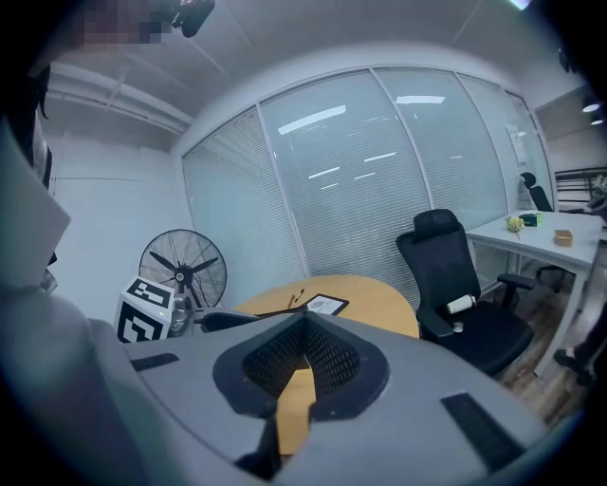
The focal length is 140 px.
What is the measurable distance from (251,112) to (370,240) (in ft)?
5.09

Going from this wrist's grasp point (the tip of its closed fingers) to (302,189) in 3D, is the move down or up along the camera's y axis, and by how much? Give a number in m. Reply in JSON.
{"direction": "up", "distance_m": 0.459}

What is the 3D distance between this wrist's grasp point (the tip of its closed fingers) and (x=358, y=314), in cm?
51.4

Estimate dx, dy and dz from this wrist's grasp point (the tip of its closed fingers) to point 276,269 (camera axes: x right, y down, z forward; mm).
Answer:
(-237, 173, 1089)

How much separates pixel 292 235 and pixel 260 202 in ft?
1.27

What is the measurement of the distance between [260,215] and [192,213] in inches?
34.40

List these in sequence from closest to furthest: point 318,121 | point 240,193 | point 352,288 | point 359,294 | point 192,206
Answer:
point 359,294, point 352,288, point 318,121, point 240,193, point 192,206

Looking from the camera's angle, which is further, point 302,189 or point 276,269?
point 276,269

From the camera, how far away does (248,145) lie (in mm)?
1085

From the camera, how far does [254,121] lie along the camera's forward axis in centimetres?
103.6

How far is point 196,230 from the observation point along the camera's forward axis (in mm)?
1324

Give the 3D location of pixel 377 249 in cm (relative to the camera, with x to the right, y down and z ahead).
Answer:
(54.8, 5.1, 101.7)

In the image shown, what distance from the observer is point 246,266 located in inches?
49.27

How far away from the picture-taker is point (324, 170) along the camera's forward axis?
1002 mm

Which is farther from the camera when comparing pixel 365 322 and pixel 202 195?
pixel 202 195

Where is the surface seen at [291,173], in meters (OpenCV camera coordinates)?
(-0.106, -0.539, 1.054)

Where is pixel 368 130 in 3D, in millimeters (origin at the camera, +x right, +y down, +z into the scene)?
(481, -853, 881)

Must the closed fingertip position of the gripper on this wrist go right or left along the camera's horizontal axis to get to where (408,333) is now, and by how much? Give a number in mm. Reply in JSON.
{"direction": "right", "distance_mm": 318}

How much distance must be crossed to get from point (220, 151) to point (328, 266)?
58.00 inches

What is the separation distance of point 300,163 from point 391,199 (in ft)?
2.42

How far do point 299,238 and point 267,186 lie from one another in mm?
498

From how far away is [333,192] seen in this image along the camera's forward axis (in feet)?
3.34

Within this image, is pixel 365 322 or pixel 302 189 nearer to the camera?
pixel 365 322

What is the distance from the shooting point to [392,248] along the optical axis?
993 mm

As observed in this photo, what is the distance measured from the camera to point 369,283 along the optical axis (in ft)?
2.38

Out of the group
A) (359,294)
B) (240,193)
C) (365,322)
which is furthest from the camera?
(240,193)

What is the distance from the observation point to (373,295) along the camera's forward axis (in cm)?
60.2
